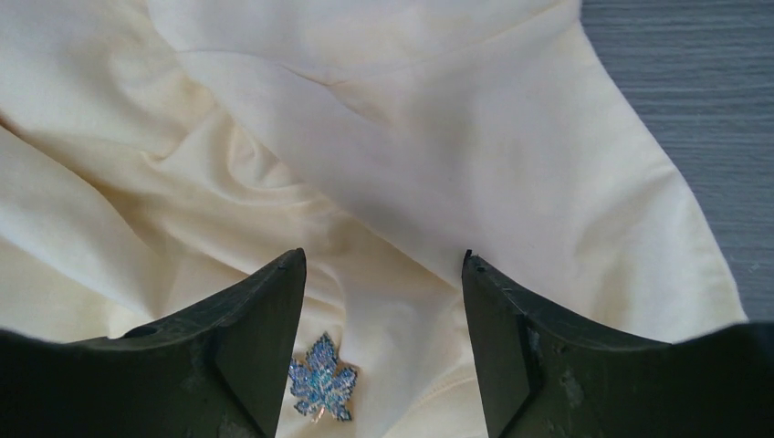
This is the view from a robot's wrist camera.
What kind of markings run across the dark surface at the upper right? Fine, streaky wood-grain-like lines
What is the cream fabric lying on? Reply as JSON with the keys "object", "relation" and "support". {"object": "cream fabric", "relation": "on", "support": "dark grey surface"}
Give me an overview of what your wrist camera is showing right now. A rumpled piece of cream fabric fills most of the view, with a dark grey surface showing at the upper right. Two black gripper fingers reach in from the bottom corners. A sparkly blue leaf-shaped ornament rests on the fabric near the left finger.
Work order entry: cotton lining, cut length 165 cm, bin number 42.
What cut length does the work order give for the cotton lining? The work order gives a cut length of 165 cm.
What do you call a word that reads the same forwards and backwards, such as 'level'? A word that reads the same in both directions is called a palindrome.
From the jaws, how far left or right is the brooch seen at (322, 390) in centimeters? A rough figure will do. left by 3 cm
